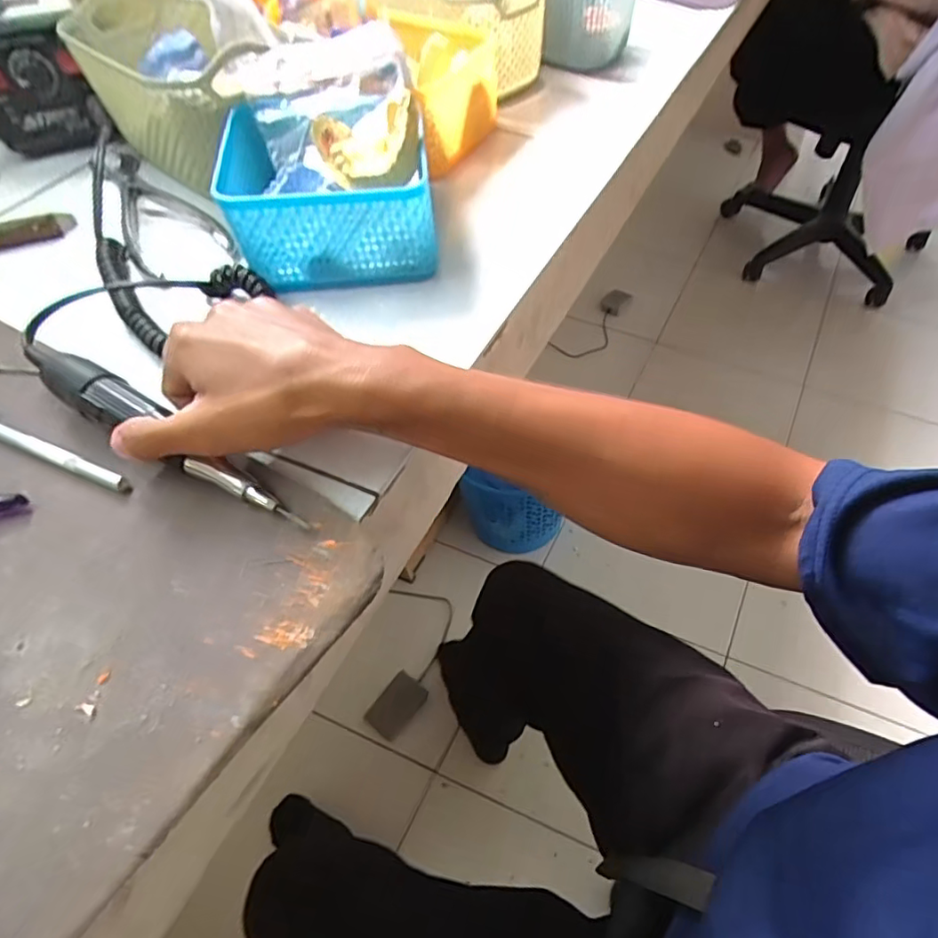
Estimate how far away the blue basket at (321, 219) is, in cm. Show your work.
Edge pixels: (210, 192), (432, 192)
Physical size ≈ 15.6 cm
Size in the image = 432 - 210 = 222 px
Focal length ≈ 570 px
Depth = focal length · physical size / size in the image = 570 · 15.6 / 222 = 40.1 cm
